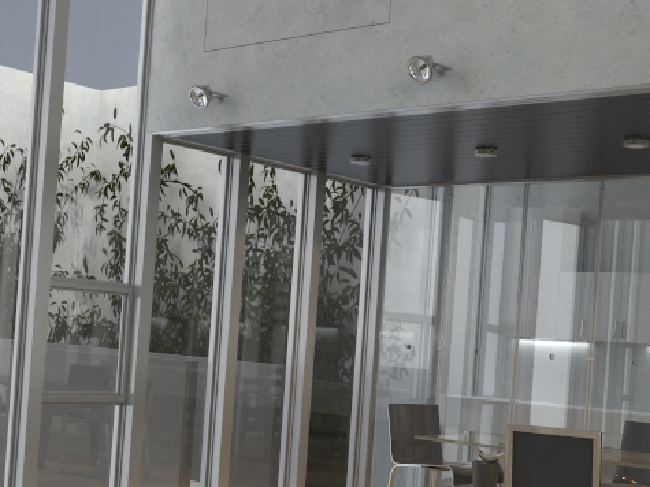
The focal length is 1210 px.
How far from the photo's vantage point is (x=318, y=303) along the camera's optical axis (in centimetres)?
1010

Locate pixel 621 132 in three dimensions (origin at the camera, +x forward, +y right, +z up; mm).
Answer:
(7512, 1770, 660)

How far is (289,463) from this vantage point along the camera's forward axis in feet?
32.1

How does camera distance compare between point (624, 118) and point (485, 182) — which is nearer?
point (624, 118)

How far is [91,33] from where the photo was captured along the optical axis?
8237 mm

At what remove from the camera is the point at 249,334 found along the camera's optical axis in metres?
9.46

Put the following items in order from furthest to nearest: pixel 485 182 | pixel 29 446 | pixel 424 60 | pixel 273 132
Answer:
pixel 485 182 > pixel 273 132 > pixel 29 446 > pixel 424 60

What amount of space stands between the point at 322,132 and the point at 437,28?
1305mm

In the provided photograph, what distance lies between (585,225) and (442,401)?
1844 millimetres

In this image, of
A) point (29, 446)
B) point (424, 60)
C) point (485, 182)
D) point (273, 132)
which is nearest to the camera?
point (424, 60)

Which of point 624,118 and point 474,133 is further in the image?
point 474,133

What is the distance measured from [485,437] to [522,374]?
1.36 metres

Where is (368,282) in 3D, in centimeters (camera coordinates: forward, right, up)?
(1060, 38, -34)

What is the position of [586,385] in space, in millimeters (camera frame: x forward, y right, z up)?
(9228, 1950, -1066)

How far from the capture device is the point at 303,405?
978 cm

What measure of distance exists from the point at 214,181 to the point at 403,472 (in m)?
3.01

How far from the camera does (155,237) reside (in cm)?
853

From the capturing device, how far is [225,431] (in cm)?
907

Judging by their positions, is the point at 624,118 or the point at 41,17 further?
the point at 41,17

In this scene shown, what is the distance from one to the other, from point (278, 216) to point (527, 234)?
1965mm

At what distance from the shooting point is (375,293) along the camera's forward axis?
10560mm

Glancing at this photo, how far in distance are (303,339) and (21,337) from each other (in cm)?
275

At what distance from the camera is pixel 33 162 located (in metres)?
7.84
